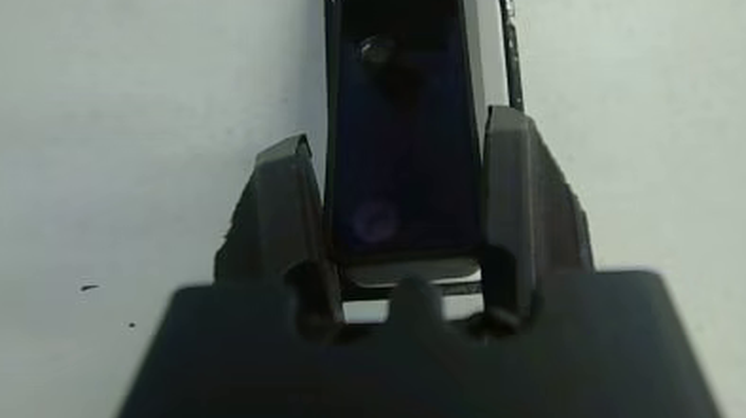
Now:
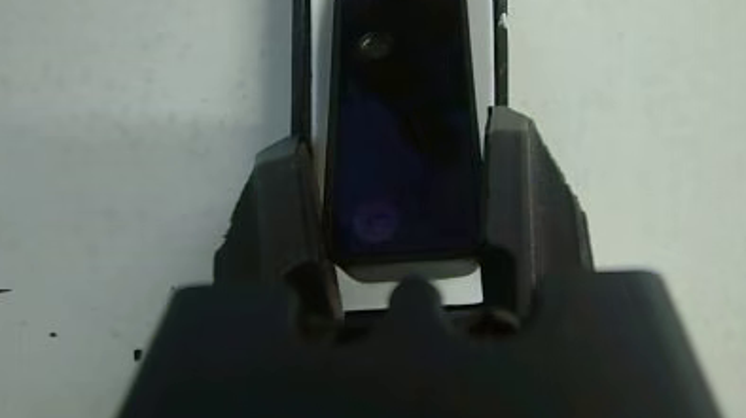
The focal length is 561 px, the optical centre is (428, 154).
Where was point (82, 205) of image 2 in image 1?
[153, 211]
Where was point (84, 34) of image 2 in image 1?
[155, 69]
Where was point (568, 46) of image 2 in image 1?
[582, 47]
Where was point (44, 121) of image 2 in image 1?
[123, 142]
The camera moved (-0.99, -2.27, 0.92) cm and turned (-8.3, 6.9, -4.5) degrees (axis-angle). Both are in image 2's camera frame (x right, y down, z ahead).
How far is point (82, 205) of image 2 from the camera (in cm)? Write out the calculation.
Same point in image 1: (153, 211)
Lens distortion: small
With the camera's turn undone = (153, 211) rotated by (8.3, -6.9, 4.5) degrees = (63, 105)
Disparity in y = 105 − 205 = -100 px
Pixels from centre = 105 − 154 = -49 px
Depth = (focal length × move down − pixels from centre × move ahead) / disparity = (561 × (-2.27) − (-49) × 0.92) / (-100) = (-1273.47 − (-45.08)) / (-100) = -1228.39 / (-100) = 12.3 cm
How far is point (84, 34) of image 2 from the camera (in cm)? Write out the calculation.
Same point in image 1: (155, 69)
Lens distortion: small
With the camera's turn undone = (155, 69) rotated by (8.3, -6.9, 4.5) degrees = (65, -53)
Disparity in y = -53 − 34 = -87 px
Pixels from centre = -53 − 154 = -207 px
Depth = (focal length × move down − pixels from centre × move ahead) / disparity = (561 × (-2.27) − (-207) × 0.92) / (-87) = (-1273.47 − (-190.44)) / (-87) = -1083.03 / (-87) = 12.4 cm
